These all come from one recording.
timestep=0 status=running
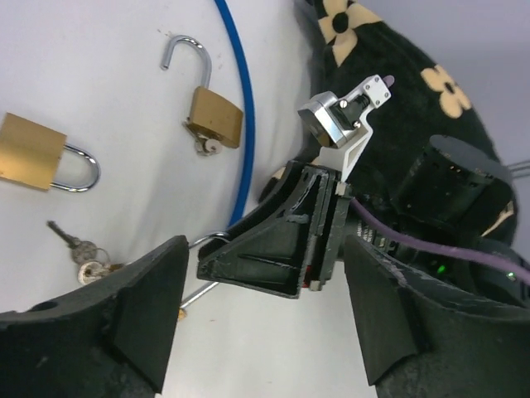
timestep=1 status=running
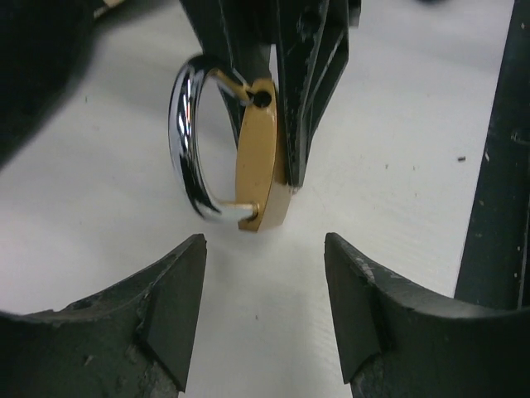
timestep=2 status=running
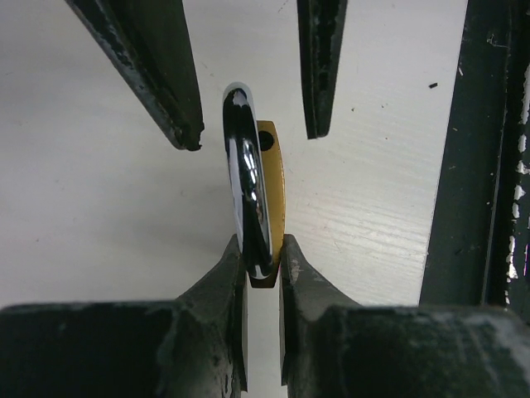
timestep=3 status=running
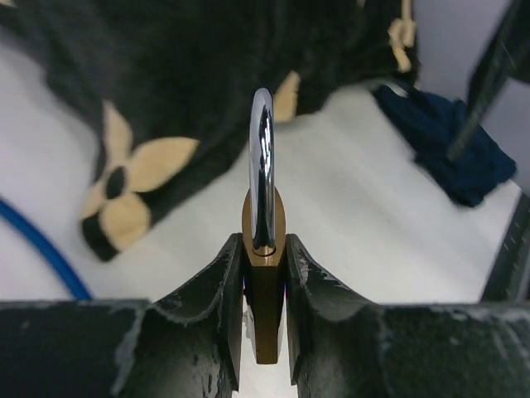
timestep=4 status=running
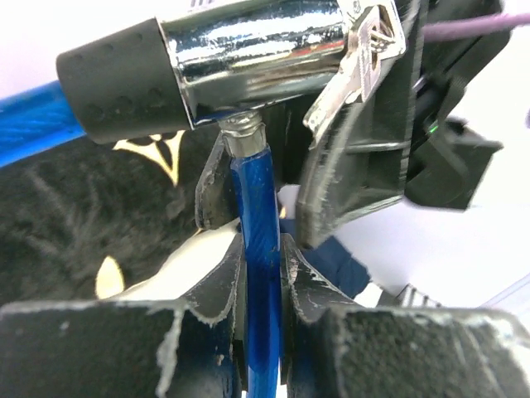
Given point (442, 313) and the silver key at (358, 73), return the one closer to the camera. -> point (442, 313)
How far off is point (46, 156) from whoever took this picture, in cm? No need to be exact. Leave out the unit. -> 38
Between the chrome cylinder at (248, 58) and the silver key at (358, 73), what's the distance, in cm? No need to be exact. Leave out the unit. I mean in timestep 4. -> 3
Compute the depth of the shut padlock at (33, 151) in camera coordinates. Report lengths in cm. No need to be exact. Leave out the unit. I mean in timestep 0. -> 23
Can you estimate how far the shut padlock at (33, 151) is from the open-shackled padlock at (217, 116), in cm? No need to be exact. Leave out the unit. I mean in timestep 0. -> 19
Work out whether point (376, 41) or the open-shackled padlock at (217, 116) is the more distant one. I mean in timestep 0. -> point (376, 41)
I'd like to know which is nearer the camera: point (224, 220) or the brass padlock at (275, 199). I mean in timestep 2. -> brass padlock at (275, 199)
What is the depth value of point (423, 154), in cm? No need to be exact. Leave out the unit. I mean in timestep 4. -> 21
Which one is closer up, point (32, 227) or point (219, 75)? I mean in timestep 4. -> point (219, 75)
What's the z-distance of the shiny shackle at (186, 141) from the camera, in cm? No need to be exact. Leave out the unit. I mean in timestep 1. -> 9
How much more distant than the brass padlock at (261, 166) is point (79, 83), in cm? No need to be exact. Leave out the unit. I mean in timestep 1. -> 14
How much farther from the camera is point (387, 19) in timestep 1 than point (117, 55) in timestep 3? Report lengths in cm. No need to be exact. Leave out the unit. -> 7
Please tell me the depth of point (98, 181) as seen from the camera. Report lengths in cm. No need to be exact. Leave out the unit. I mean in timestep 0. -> 28
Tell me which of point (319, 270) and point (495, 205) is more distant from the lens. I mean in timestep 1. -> point (495, 205)
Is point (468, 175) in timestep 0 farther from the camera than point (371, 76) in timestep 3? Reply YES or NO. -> NO
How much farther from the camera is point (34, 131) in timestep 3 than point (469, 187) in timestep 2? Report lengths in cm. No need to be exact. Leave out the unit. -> 10
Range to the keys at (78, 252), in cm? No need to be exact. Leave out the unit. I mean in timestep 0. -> 25
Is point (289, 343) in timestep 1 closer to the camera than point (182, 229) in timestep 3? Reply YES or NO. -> YES
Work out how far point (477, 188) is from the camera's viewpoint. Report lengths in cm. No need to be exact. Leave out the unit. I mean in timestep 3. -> 52
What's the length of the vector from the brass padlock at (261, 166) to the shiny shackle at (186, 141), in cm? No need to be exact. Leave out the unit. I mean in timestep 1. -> 6
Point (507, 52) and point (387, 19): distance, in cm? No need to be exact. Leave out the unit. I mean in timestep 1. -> 13
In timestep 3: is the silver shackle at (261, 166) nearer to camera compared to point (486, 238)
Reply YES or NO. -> YES
